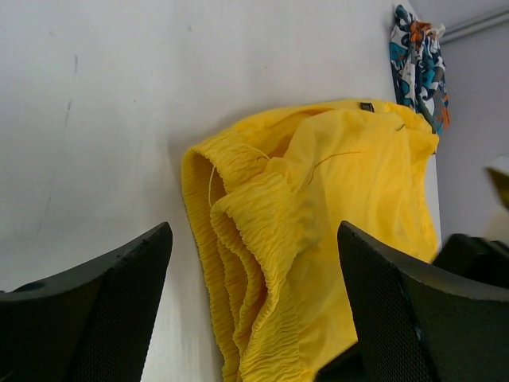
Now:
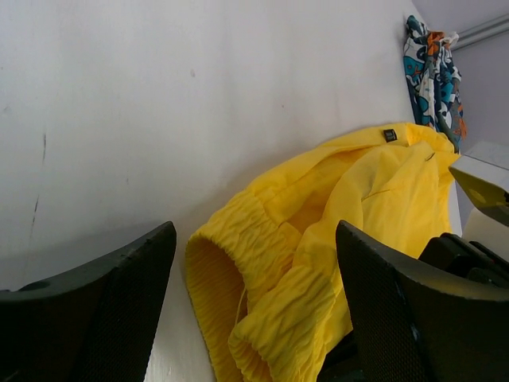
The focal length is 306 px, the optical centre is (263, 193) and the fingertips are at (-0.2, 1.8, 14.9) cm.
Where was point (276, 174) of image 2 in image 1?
[256, 119]
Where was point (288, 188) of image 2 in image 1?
[265, 131]
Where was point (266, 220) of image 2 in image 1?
[246, 151]
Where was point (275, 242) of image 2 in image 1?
[251, 167]
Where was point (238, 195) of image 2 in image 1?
[224, 130]
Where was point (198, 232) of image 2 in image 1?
[190, 148]
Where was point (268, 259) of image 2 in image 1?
[244, 174]
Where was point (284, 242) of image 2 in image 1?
[259, 169]
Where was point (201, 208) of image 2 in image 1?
[195, 138]
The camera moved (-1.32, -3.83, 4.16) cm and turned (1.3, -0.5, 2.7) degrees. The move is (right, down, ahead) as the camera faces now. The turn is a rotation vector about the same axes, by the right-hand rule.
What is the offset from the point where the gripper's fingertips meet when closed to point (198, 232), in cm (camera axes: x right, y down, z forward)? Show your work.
Same point in image 1: (190, 148)
Lens distortion: small
Corrected for the turn = (190, 148) rotated by (-1.3, 0.5, -2.7) degrees = (191, 159)
Shift in y = 159 - 232 = -73 px
Pixels from centre = 159 - 193 = -34 px
Depth = (focal length × move down - pixels from centre × move ahead) / shift = (306 × (-3.83) - (-34) × 4.16) / (-73) = (-1171.98 - (-141.44)) / (-73) = -1030.54 / (-73) = 14.1 cm
Right of the camera = (x - centre x) × depth / focal length = (198 - 263) × 14.1 / 306 = -3.0 cm
Down from the camera = (y - centre y) × depth / focal length = (232 - 193) × 14.1 / 306 = 1.8 cm
Offset = (right, down, depth) - fingertips = (-3.0, 1.8, 14.1) - (-0.2, 1.8, 14.9) = (-2.8, 0.0, -0.8) cm
Between the fingers? maybe
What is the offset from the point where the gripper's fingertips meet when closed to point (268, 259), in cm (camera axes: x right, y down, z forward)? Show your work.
Same point in image 1: (244, 174)
Lens distortion: small
Corrected for the turn = (244, 174) rotated by (-1.3, 0.5, -2.7) degrees = (246, 182)
Shift in y = 182 - 259 = -77 px
Pixels from centre = 182 - 193 = -11 px
Depth = (focal length × move down - pixels from centre × move ahead) / shift = (306 × (-3.83) - (-11) × 4.16) / (-77) = (-1171.98 - (-45.76)) / (-77) = -1126.22 / (-77) = 14.6 cm
Right of the camera = (x - centre x) × depth / focal length = (268 - 263) × 14.6 / 306 = 0.2 cm
Down from the camera = (y - centre y) × depth / focal length = (259 - 193) × 14.6 / 306 = 3.1 cm
Offset = (right, down, depth) - fingertips = (0.2, 3.1, 14.6) - (-0.2, 1.8, 14.9) = (0.4, 1.3, -0.3) cm
Between the fingers? yes
